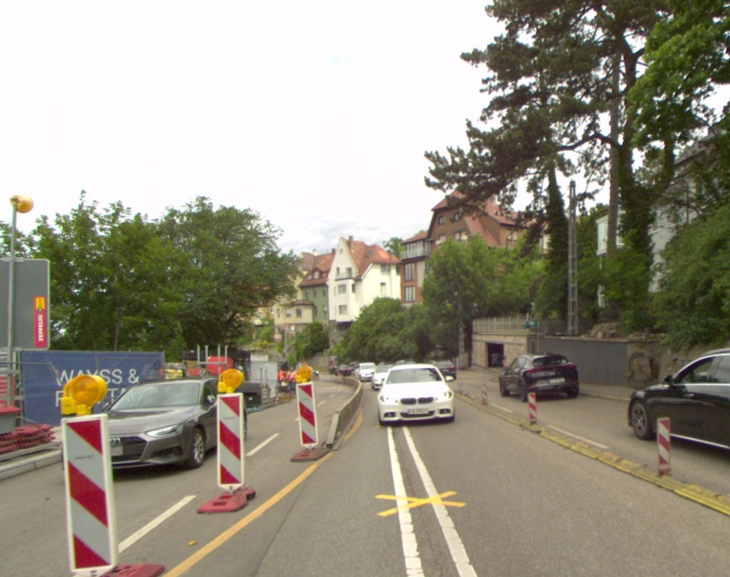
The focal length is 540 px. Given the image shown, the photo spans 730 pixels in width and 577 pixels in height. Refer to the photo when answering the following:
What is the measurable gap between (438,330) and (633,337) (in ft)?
107

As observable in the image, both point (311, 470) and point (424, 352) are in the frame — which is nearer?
point (311, 470)

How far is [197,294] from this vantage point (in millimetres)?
34285

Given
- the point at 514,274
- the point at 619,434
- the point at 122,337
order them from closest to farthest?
the point at 619,434, the point at 122,337, the point at 514,274

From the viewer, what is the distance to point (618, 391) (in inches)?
644

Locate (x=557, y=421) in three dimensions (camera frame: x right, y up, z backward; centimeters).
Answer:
(461, -311, -1191)

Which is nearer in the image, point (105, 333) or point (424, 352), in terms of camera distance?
point (105, 333)

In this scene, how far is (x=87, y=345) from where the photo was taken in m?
22.1

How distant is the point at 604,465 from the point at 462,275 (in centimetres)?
4378

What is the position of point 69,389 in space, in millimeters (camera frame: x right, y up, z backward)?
(-6820, -2531, -14313)

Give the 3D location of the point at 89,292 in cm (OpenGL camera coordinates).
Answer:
(-930, -32, -2137)

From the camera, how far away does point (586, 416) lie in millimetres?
12228

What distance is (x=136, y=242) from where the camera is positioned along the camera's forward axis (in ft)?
76.6

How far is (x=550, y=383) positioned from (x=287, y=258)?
30070 mm

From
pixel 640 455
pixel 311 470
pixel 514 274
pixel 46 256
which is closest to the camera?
pixel 640 455

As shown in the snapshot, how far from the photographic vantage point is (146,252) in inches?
912

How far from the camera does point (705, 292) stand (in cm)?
1171

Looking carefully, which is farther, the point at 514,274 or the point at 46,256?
the point at 514,274

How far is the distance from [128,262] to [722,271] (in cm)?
2051

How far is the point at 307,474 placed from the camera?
28.0 ft

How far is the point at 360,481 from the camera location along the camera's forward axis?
297 inches

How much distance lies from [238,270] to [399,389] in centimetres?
2408

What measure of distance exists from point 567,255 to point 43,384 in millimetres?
20567
